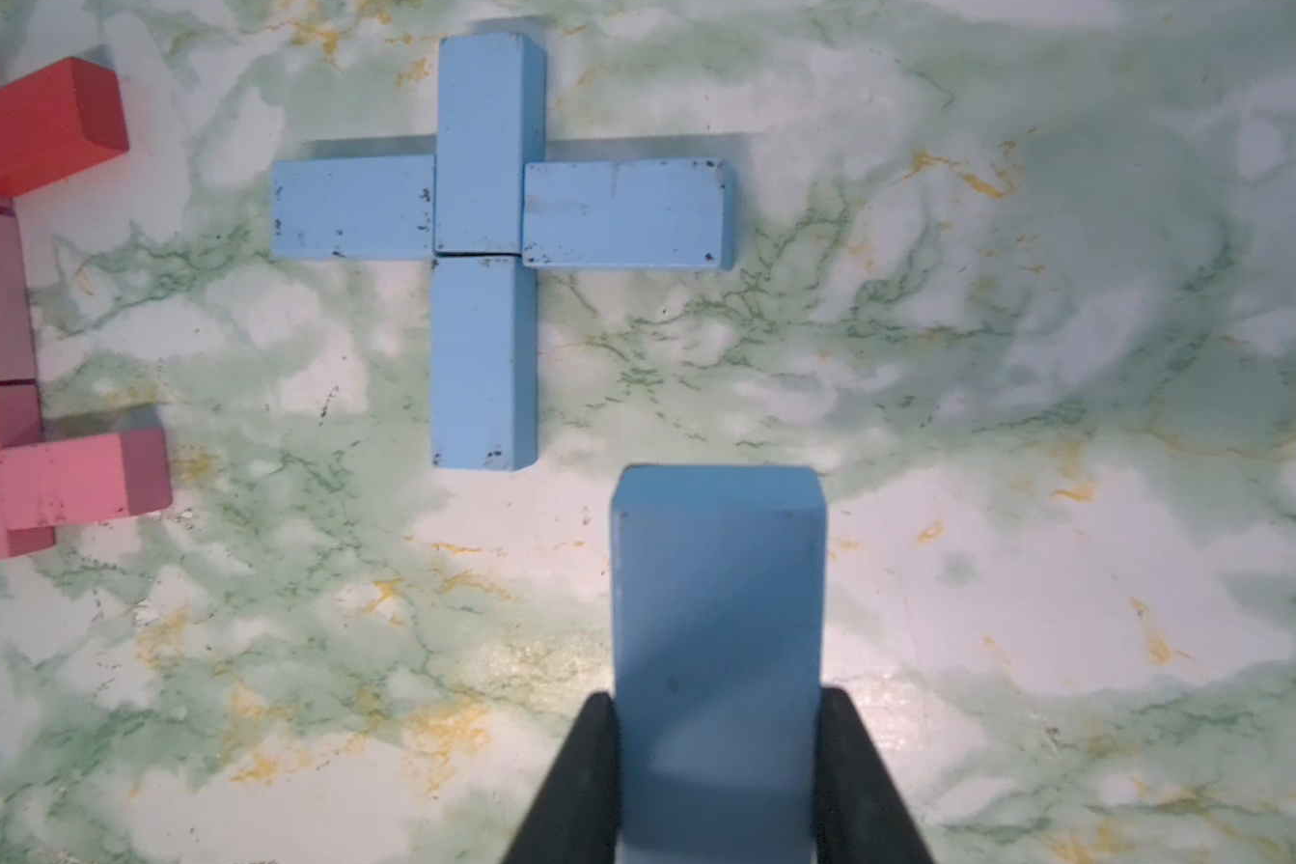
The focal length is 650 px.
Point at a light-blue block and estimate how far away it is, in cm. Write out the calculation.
Location: (716, 531)
Edges: (615, 690), (819, 690)
Size in the image = 819 − 615 = 204 px
Physical size ≈ 2.6 cm
Depth = focal length × physical size / size in the image = 650 × 2.6 / 204 = 8.3 cm
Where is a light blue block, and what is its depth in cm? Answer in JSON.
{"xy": [349, 209], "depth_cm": 20.2}
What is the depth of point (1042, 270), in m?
0.174
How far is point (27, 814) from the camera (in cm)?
25.4
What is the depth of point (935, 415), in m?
0.180
